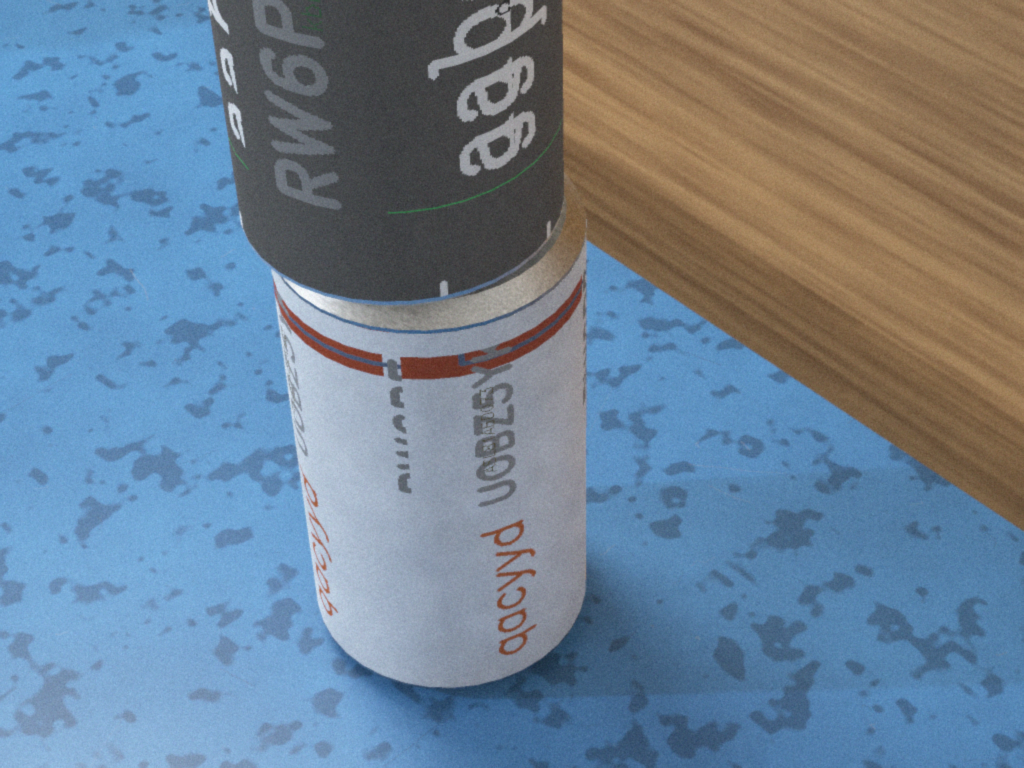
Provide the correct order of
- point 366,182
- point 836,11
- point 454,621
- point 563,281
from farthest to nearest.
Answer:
point 836,11, point 454,621, point 563,281, point 366,182

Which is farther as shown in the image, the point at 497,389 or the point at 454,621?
the point at 454,621

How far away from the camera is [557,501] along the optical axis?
447mm

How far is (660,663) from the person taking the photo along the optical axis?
1.583 ft

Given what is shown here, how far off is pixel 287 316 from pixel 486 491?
0.06 meters

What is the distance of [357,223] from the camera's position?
0.37 meters

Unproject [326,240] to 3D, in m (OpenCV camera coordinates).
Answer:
(-0.035, -0.027, 0.380)

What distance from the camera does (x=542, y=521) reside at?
44.6 centimetres

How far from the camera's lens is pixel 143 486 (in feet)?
1.74

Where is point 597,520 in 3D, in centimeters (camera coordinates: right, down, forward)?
(2.2, 3.5, 51.6)

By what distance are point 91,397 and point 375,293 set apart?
0.19 meters

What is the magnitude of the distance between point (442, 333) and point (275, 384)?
0.17m

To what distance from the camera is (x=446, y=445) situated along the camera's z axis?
417 mm

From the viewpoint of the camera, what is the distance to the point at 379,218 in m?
0.37

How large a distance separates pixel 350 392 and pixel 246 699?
10.3 cm

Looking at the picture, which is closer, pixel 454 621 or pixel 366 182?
pixel 366 182

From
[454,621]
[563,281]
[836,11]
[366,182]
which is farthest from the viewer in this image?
[836,11]

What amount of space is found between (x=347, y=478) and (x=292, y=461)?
10.5cm

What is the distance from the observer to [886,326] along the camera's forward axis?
60.2 cm

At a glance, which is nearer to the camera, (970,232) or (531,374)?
(531,374)

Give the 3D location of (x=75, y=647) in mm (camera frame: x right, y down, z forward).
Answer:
(-106, 64, 490)

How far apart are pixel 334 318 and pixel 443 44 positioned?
0.235ft

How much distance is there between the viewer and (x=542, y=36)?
0.37m
